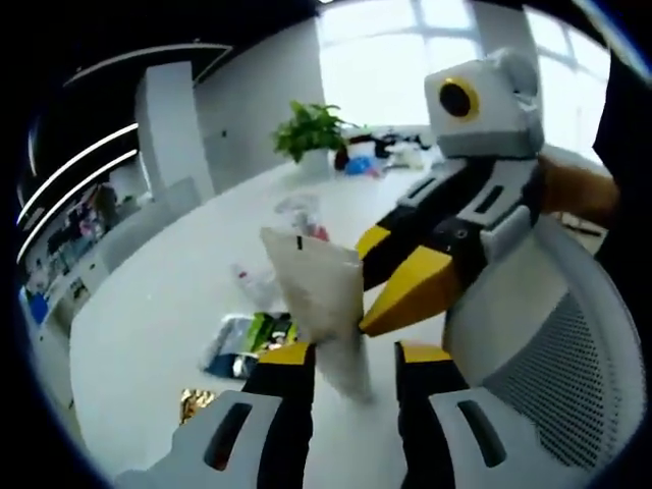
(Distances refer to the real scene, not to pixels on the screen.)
line length the spot at x=362, y=149 to the spot at x=229, y=185: 2860 mm
sensor-to-spot at x=323, y=180 distance: 861 mm
the spot at x=192, y=373 distance from viewpoint: 208 mm
lens-to-spot at x=229, y=185 distance: 2901 mm
real distance the spot at x=199, y=365 to the spot at x=228, y=204: 779 mm
the spot at x=409, y=162 / the spot at x=323, y=180 distance: 407 mm
